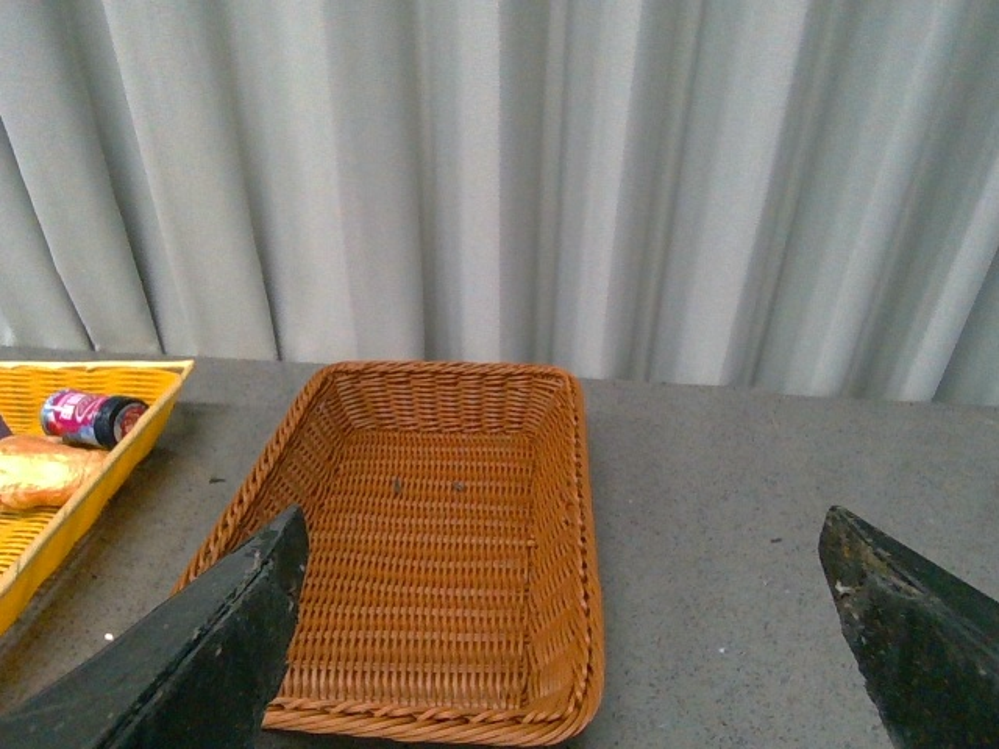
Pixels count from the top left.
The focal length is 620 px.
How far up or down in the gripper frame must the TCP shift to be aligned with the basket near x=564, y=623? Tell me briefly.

I'd say 23.4 centimetres down.

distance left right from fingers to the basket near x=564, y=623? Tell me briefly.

Estimate: 2.9 centimetres right.

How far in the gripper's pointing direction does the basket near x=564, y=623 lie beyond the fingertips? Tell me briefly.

16.8 centimetres along the approach axis.

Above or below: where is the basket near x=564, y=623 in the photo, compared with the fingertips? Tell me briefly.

The basket near x=564, y=623 appears below the fingertips in the photo.

